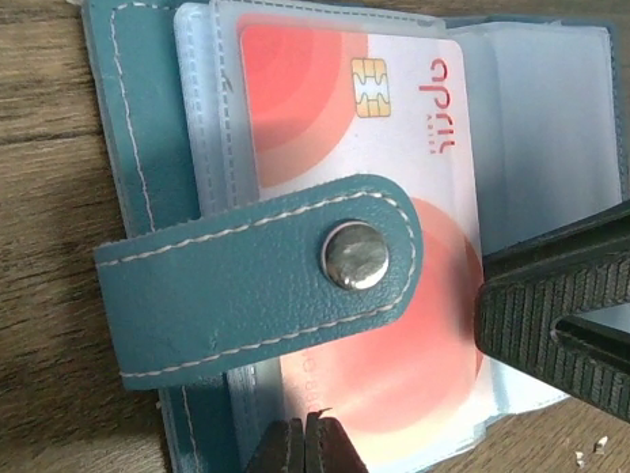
In terms of depth, which comes first from the camera: pixel (6, 139) or pixel (374, 390)?
Answer: Pixel (6, 139), I think.
Estimate depth: pixel (566, 326).
Answer: Roughly 11.1 centimetres from the viewpoint.
Pixel (425, 11) vs pixel (337, 375): is the first one nearer the camera? Yes or no?
Answer: No.
